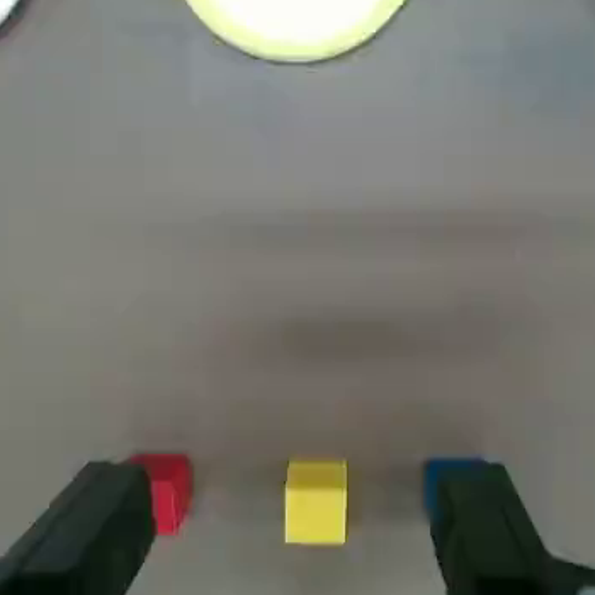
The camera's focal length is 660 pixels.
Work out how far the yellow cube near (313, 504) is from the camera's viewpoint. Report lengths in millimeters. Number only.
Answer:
524
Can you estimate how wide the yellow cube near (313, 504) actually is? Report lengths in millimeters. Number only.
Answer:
50
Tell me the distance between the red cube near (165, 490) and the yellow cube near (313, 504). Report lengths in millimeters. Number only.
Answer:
118
